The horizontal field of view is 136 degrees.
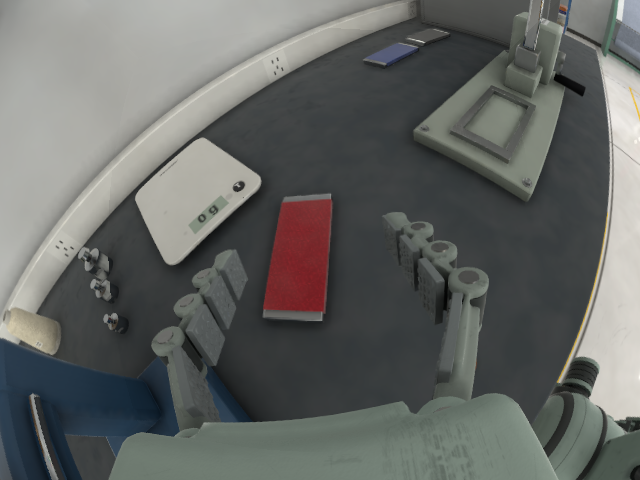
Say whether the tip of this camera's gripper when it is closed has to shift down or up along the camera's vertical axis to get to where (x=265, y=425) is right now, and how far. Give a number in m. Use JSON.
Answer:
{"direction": "down", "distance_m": 0.027}

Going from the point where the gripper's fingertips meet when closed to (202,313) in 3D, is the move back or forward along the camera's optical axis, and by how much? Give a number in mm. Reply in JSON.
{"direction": "back", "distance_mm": 45}

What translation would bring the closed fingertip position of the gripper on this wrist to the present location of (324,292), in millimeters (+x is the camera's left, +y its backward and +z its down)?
(-9, -103, 40)

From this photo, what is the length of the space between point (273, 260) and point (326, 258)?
0.057 metres

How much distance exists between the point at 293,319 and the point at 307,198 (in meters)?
0.143

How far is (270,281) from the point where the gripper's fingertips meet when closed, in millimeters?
133

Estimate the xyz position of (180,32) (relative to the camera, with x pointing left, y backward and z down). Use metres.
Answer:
(0.264, -0.355, -0.393)

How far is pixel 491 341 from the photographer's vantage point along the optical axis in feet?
0.668

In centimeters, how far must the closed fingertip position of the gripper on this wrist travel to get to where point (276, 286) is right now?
12.8

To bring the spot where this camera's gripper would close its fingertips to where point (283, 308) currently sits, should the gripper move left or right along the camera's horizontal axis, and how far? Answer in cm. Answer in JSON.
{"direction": "left", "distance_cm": 3.0}

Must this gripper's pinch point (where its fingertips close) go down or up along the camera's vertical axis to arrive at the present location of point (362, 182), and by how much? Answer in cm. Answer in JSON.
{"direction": "up", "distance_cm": 8.2}

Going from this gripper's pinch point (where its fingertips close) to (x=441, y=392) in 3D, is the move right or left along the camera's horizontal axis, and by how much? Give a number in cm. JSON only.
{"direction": "right", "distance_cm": 3.6}

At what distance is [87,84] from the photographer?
288 mm

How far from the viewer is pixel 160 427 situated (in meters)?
0.188

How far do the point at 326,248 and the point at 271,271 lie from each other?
0.203ft

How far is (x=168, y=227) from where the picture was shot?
33.7 centimetres

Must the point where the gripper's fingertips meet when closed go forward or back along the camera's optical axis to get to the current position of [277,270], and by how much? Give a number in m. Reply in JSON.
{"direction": "forward", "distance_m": 0.125}

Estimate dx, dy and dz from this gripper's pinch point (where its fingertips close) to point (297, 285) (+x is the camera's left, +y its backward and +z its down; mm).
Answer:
(17, -112, 35)

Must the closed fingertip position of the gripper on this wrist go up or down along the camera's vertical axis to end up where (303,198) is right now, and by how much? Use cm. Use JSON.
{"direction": "up", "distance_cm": 5.9}

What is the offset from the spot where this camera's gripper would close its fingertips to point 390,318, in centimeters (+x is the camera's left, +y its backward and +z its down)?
(-7.0, -8.9, 6.3)
